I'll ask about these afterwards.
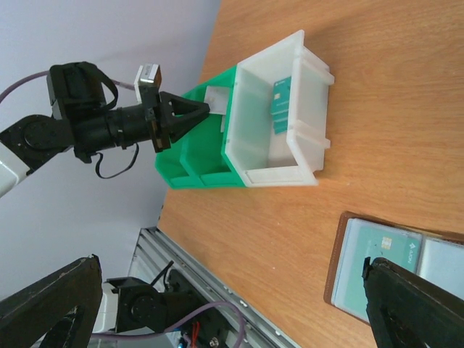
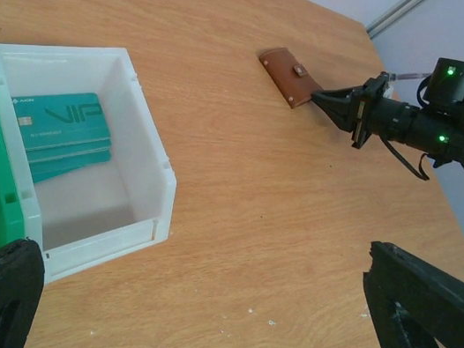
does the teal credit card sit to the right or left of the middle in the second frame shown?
left
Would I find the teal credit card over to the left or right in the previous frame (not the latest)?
right
